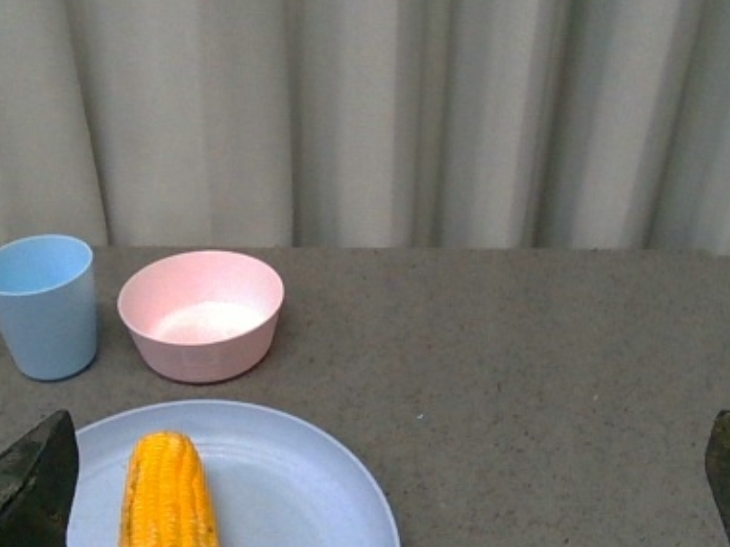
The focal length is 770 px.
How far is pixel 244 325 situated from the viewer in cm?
59.1

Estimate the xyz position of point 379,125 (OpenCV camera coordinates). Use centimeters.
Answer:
(1.1, -12.6, 65.2)

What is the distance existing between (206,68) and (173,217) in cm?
15.5

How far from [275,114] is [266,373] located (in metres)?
0.231

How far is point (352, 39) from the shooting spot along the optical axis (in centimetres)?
61.5

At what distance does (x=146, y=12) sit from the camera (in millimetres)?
588

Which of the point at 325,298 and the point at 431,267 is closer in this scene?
the point at 325,298

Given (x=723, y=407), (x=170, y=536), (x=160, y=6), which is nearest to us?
(x=170, y=536)

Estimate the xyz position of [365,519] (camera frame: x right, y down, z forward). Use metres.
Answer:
(0.000, 0.133, 0.418)

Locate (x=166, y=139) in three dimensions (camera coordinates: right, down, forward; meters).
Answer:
(-0.172, -0.116, 0.647)

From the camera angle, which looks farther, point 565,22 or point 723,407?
point 565,22

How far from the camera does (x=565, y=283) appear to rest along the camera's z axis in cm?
67.1

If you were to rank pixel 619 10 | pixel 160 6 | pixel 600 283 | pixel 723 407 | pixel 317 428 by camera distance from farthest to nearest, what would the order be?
1. pixel 600 283
2. pixel 619 10
3. pixel 160 6
4. pixel 723 407
5. pixel 317 428

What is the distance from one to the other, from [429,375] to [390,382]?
29 mm

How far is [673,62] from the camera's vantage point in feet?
2.097

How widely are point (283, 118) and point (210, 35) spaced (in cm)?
10.0

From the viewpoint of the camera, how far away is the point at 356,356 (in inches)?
22.48

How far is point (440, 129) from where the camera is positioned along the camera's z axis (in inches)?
27.20

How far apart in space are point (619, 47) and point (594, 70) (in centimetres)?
3.0

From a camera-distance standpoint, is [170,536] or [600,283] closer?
[170,536]

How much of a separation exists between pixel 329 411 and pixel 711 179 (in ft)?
1.385

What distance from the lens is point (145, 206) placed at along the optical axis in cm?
69.3

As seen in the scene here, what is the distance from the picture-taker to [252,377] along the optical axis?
545mm
